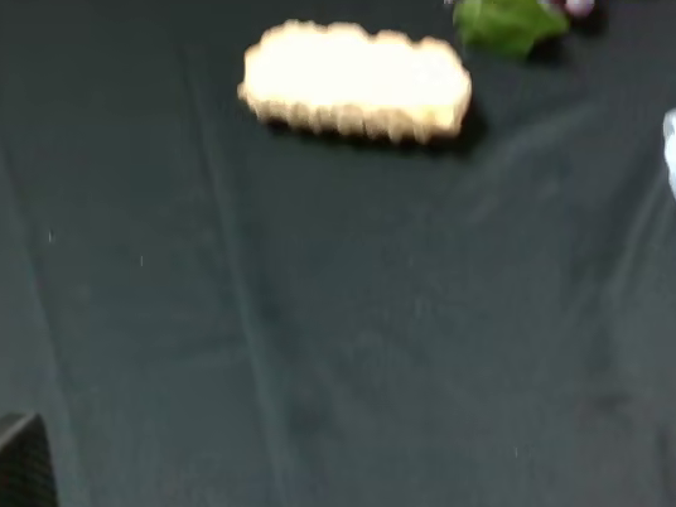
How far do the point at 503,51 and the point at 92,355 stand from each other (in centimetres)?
32.8

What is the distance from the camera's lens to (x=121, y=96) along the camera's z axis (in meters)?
0.528

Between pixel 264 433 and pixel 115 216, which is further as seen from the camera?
pixel 115 216

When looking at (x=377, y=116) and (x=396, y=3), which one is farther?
(x=396, y=3)

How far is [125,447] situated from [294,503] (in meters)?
0.093

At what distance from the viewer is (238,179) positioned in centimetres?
48.4

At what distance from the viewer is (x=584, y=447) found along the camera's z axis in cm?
38.0

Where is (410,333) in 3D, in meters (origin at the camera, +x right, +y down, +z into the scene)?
(0.040, 0.044, 0.419)

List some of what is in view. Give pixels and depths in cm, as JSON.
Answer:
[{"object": "roll", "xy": [356, 82], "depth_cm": 46.9}]

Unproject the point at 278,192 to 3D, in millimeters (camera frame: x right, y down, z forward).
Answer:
(-37, -38, 476)

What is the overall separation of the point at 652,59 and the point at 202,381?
1.173ft

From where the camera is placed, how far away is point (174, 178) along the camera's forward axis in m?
0.487

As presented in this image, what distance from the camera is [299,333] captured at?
423mm

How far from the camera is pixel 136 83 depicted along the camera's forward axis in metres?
0.533

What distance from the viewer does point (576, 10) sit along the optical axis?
0.511 meters

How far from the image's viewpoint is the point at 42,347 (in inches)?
16.87

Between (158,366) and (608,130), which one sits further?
(608,130)

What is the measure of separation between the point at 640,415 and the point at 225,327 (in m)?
0.221
